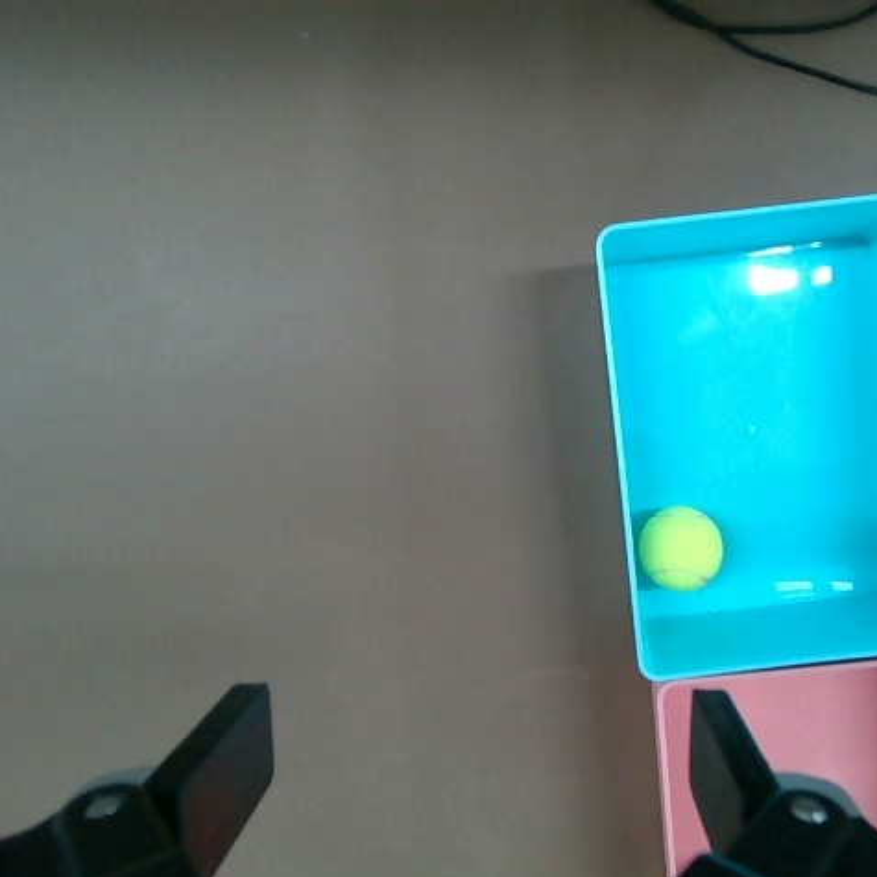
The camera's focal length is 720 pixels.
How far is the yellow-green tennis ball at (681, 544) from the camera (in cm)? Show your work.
Real span ≈ 6.4 cm
Edge pixels: (681, 506), (681, 589)
Apparent span = 589 − 506 = 83 px
Depth = focal length × real span ÷ apparent span = 720 × 6.4 ÷ 83 = 55.5 cm
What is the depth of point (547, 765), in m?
0.619
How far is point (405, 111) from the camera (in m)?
0.567
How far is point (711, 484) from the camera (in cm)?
59.6
